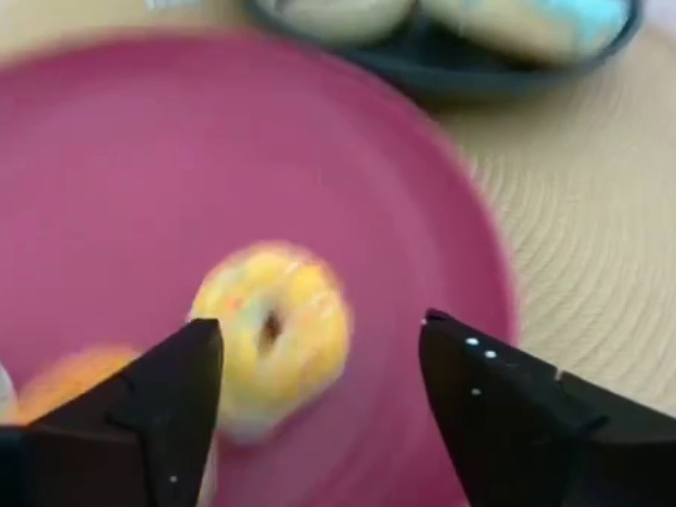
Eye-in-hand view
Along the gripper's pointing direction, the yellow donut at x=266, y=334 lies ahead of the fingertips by 10 millimetres.
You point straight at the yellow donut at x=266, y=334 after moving 13 millimetres to the left and 7 millimetres down.
